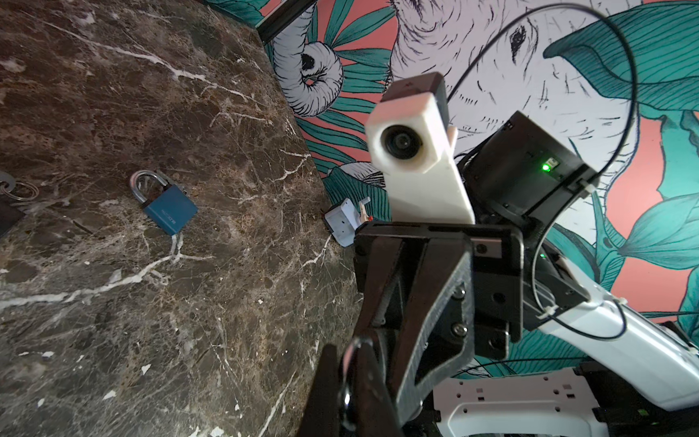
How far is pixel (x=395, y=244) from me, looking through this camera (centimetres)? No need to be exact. 16cm.
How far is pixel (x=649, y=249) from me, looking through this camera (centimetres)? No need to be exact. 54cm.
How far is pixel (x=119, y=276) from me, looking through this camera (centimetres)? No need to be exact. 25cm.
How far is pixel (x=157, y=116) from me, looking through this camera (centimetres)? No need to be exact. 33cm.
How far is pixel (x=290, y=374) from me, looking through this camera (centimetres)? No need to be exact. 40cm.
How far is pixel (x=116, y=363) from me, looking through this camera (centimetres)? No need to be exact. 24cm.
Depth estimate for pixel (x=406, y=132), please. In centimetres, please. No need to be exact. 13cm.
